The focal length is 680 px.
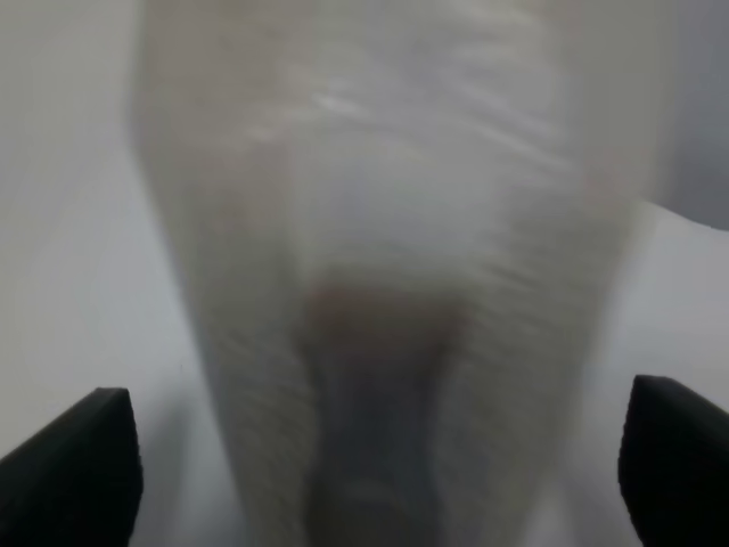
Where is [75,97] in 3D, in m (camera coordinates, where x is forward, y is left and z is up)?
(0.248, 0.102, 0.064)

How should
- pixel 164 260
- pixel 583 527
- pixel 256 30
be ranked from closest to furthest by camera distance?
pixel 583 527 < pixel 164 260 < pixel 256 30

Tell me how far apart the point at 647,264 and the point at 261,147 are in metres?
0.126

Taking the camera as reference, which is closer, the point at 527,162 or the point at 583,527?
the point at 583,527

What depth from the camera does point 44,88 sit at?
0.251 meters

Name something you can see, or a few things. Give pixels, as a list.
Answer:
- blurred bottle [387, 228]

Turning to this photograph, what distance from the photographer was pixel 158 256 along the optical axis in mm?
188

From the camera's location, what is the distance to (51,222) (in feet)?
0.644

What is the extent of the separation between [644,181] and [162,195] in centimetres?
15.1

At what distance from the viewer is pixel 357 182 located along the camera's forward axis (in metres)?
0.218

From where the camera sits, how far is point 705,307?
178 millimetres

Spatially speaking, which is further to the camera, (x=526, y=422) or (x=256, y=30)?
(x=256, y=30)

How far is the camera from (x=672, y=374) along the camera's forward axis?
16.1cm

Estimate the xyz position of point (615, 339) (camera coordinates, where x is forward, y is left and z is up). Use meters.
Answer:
(0.170, -0.062, -0.015)

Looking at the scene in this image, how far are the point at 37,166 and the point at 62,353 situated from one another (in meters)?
0.082

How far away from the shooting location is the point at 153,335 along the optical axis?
0.546 feet

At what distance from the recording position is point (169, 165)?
220mm

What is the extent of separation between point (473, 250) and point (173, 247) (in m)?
0.084
